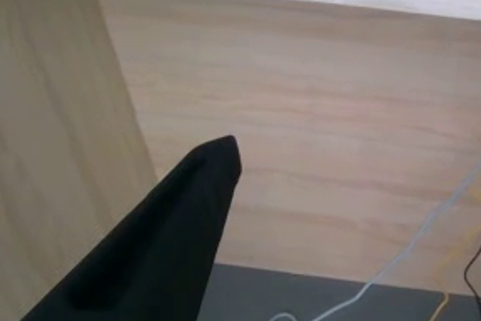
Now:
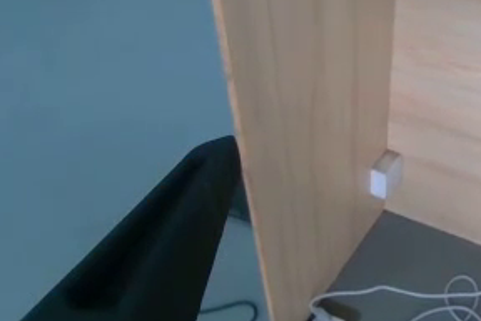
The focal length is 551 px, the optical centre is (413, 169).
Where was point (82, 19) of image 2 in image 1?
out of view
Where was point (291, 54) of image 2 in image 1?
out of view
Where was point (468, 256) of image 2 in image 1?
[285, 290]
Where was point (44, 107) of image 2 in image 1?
out of view
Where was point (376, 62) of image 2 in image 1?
[104, 110]
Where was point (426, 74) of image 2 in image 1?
[175, 110]
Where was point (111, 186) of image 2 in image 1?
out of view
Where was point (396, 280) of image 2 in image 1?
out of view
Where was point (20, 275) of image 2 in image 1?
out of view
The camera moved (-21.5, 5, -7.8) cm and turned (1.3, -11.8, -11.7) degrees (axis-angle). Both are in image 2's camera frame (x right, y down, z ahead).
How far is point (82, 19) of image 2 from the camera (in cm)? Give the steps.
Same point in image 1: out of view, so can't triangulate
Estimated depth ~ 191.2 cm
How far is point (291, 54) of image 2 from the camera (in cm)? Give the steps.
Same point in image 1: out of view, so can't triangulate
Estimated depth ~ 77.7 cm
